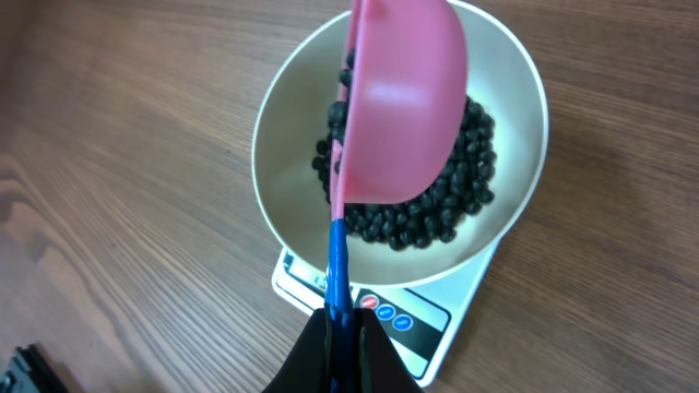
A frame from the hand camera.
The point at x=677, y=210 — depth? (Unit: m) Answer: Roughly 0.217 meters
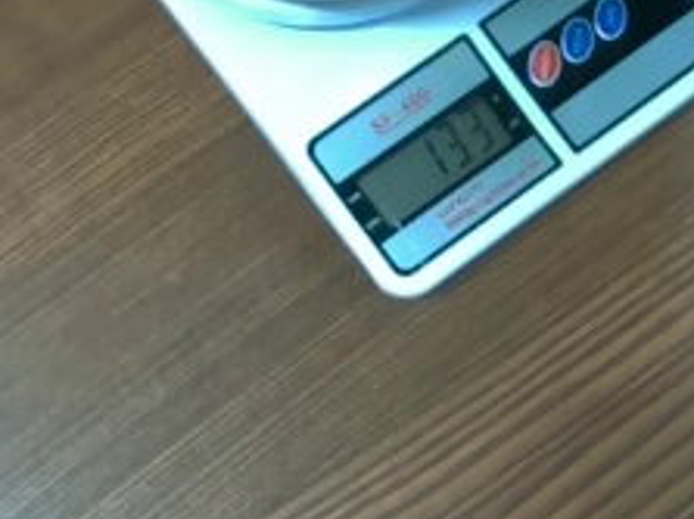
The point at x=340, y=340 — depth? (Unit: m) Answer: Roughly 0.343 meters
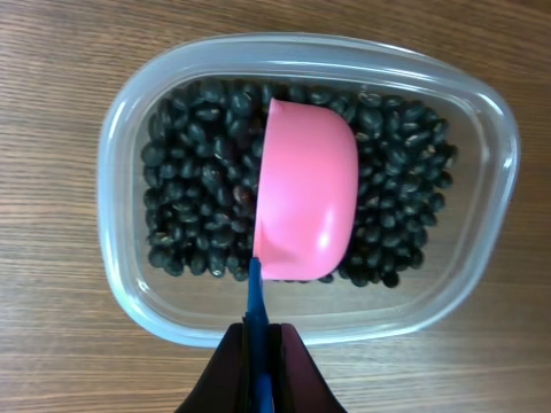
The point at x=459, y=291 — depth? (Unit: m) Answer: Roughly 0.171 meters
